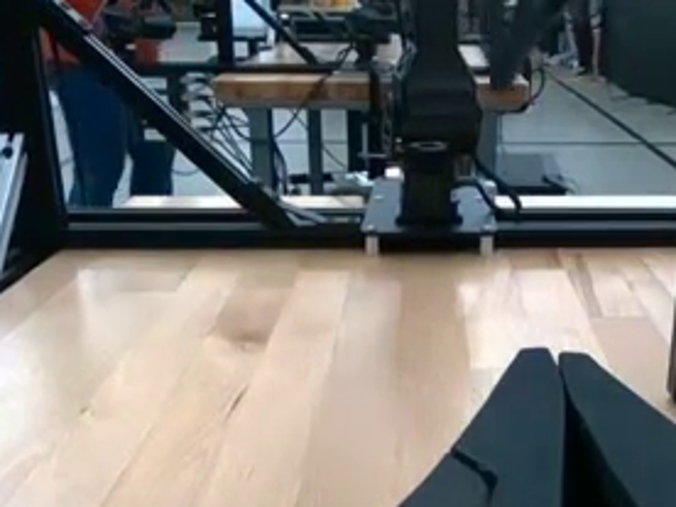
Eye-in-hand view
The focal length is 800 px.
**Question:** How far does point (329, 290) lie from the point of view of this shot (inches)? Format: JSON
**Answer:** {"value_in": 26.5}

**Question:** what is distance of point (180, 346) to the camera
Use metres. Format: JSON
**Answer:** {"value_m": 0.586}

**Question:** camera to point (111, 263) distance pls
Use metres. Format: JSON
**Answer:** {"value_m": 0.759}

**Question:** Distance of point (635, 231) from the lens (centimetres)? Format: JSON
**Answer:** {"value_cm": 74.5}

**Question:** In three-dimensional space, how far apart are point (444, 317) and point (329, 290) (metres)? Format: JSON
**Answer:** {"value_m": 0.111}

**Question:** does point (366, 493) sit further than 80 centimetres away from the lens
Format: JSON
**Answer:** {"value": false}

